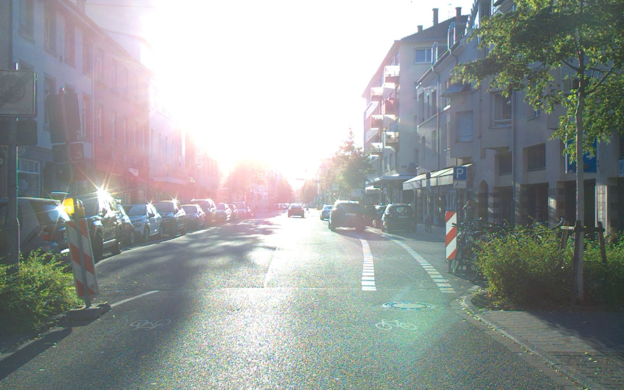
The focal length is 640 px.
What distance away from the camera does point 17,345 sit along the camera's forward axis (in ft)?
23.5

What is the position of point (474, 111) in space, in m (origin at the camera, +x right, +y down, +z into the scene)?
(9.01, -4.38, 35.41)

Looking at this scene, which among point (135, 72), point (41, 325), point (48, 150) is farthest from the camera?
point (135, 72)

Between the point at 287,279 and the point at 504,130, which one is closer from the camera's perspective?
the point at 287,279

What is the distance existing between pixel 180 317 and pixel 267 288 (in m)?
2.85

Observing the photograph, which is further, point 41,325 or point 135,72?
point 135,72

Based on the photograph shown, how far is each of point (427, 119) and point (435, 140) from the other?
7.66ft

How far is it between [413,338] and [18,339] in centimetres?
445

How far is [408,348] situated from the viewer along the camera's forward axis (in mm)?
6779

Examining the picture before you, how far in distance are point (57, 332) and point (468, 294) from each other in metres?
6.51

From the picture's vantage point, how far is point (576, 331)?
756 centimetres

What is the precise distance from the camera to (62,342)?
24.2 ft

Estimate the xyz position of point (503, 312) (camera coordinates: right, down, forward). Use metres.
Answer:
(2.67, 1.56, 8.90)

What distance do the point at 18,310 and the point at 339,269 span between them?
7896 mm

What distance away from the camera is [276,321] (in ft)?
26.8

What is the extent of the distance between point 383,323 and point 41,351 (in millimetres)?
3998

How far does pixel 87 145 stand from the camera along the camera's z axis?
31.8m

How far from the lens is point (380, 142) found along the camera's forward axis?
76551mm

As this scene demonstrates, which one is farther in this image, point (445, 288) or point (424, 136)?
point (424, 136)

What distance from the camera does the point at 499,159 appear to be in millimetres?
31722

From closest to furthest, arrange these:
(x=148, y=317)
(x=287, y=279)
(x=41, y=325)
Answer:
(x=41, y=325)
(x=148, y=317)
(x=287, y=279)

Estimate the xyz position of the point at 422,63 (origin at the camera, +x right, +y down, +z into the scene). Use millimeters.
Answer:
(10561, -12010, 61331)

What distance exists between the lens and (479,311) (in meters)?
8.96
